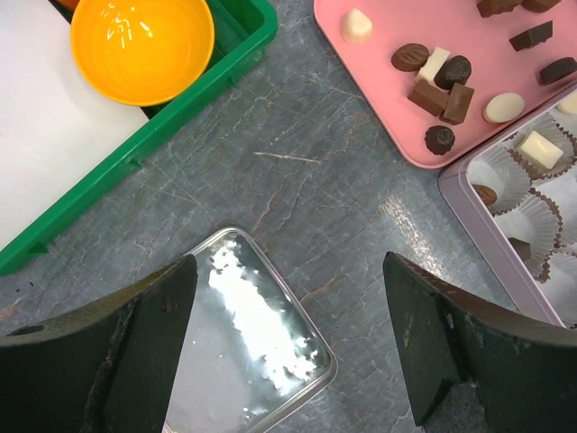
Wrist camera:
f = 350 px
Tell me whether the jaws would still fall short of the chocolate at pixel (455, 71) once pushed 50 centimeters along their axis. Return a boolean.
False
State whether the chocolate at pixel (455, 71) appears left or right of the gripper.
Right.
